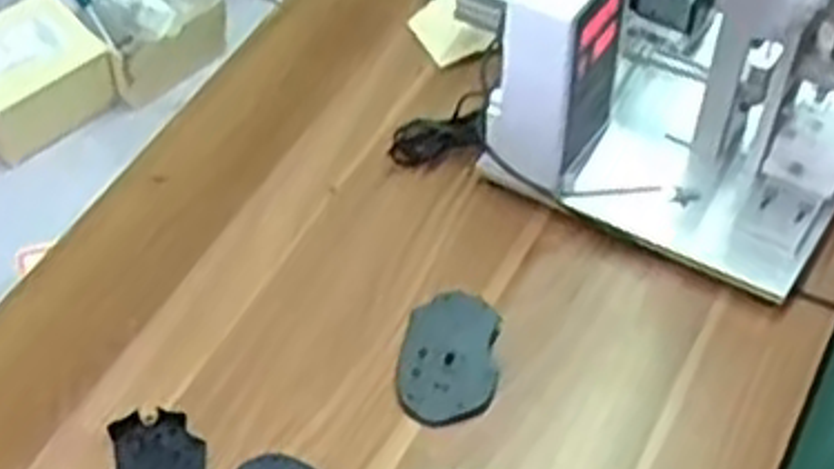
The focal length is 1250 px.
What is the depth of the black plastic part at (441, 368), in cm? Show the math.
Edges: (448, 291), (447, 425)
Physical size ≈ 10.5 cm
Size in the image = √((448 - 447)² + (425 - 291)²) = 134 px
Depth = focal length × physical size / size in the image = 1250 × 10.5 / 134 = 97.9 cm
